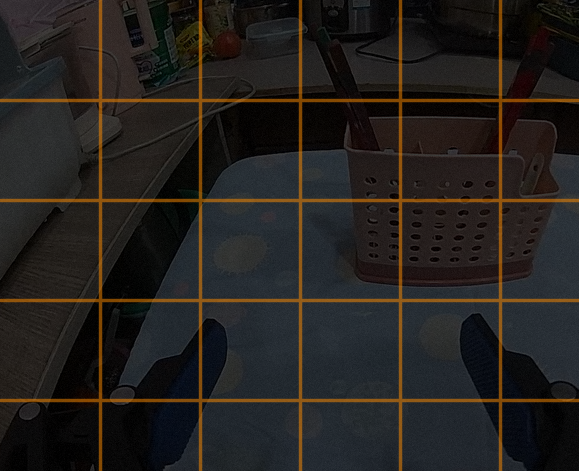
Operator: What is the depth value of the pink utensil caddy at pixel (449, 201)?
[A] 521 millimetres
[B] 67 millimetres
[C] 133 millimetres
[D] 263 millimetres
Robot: D
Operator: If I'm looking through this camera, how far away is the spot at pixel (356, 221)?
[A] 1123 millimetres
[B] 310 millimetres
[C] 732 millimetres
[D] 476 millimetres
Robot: B
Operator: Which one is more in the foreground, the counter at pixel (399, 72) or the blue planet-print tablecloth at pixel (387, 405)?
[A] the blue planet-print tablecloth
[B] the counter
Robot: A
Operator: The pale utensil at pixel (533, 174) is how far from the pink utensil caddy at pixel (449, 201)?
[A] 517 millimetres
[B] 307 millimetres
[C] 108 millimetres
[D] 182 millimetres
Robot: C
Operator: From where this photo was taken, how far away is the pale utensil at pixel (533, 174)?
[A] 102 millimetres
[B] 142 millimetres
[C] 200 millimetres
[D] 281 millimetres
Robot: D
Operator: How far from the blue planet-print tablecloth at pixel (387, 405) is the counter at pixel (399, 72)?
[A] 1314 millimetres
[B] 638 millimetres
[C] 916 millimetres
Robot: B
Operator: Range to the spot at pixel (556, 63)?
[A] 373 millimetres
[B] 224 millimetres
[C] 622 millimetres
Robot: C
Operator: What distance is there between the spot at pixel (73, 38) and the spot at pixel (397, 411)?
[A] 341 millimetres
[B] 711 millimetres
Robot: B
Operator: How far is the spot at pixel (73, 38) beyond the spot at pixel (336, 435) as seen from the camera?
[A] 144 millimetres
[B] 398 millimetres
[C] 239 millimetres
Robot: C
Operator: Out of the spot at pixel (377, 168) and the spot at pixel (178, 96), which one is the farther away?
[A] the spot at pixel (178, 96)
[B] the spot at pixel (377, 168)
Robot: A
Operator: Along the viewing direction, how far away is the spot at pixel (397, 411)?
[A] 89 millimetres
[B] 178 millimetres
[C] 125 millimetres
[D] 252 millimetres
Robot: D
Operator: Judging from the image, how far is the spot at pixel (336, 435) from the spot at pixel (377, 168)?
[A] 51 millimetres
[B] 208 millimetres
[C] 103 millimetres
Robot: B
